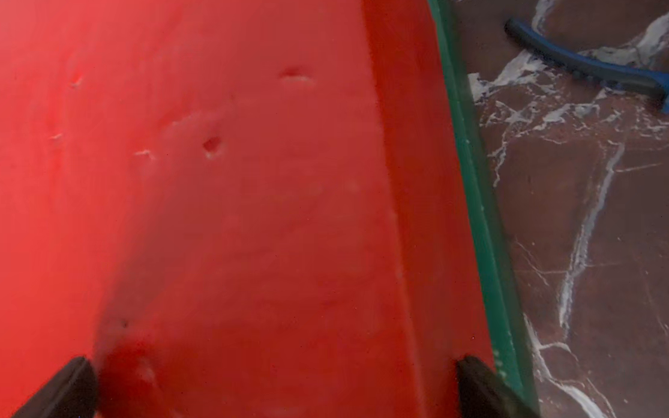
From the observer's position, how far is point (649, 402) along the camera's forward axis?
0.286m

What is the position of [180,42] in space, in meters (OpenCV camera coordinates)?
(-0.036, -0.037, 0.087)

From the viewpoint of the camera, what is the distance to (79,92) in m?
0.102

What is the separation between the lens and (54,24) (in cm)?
10.9

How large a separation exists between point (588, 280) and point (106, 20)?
309 millimetres

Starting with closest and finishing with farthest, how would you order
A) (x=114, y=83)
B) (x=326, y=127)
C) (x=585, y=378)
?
(x=326, y=127) → (x=114, y=83) → (x=585, y=378)

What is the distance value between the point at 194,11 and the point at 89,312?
0.074m

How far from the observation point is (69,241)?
0.333 ft

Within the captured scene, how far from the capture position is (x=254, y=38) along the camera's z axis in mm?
80

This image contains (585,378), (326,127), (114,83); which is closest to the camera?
(326,127)

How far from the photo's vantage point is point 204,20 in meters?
0.085

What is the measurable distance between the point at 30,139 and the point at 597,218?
0.317 m

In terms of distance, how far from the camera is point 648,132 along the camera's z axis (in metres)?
0.280

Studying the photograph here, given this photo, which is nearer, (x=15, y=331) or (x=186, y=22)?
(x=186, y=22)

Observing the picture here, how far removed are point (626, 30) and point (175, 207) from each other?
31.4 cm

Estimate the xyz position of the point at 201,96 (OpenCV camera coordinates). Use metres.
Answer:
(-0.030, -0.023, 0.084)

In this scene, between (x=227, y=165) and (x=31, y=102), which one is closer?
(x=227, y=165)

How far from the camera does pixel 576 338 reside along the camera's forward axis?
11.78 inches

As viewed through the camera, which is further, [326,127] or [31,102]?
[31,102]

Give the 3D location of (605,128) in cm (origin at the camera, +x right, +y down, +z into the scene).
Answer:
(17.1, -5.1, 28.8)

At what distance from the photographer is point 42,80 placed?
0.110 metres

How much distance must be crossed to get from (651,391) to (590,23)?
0.214 m

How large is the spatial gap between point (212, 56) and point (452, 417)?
8.3 cm
